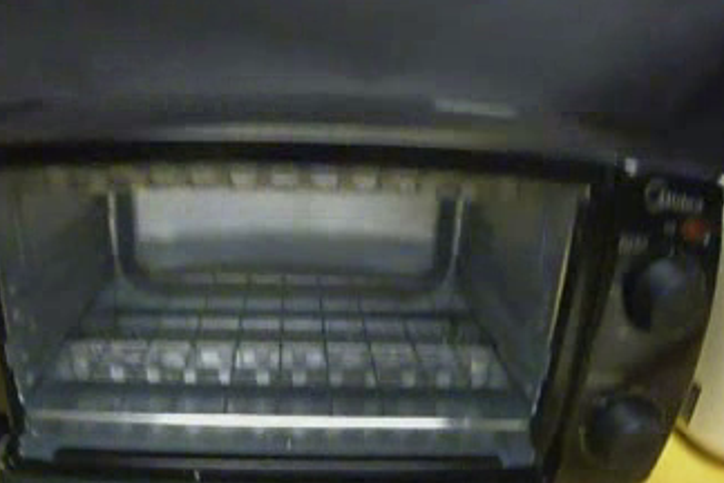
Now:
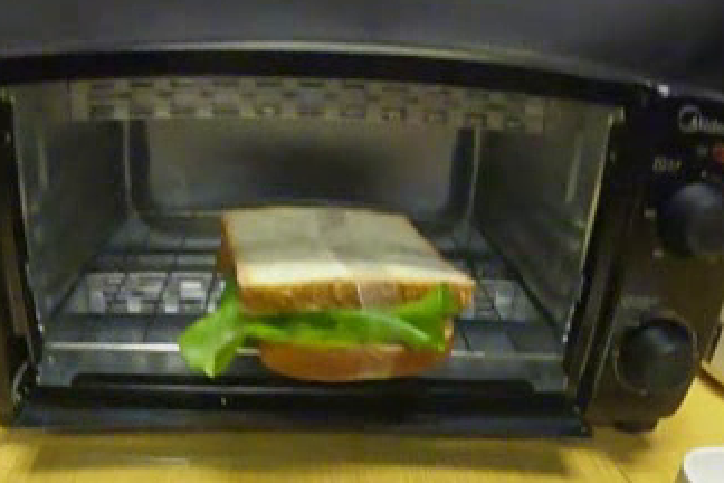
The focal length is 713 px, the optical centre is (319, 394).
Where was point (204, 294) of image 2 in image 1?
[185, 363]
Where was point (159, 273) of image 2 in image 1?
[141, 342]
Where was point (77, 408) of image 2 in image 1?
[58, 477]
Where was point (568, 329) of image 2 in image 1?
[537, 400]
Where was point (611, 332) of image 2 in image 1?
[577, 406]
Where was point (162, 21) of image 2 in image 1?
[154, 68]
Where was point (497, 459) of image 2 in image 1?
out of view
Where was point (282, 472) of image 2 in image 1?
out of view
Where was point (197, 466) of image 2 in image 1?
out of view
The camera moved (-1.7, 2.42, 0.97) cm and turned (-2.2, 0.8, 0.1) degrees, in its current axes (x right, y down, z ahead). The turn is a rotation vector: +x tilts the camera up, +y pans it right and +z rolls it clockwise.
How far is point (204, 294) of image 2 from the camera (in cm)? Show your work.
In image 1: (185, 363)
Lens distortion: too large to triangulate
Depth ≈ 35.6 cm
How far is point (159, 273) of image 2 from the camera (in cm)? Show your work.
In image 1: (141, 342)
Lens distortion: too large to triangulate
Depth ≈ 37.1 cm
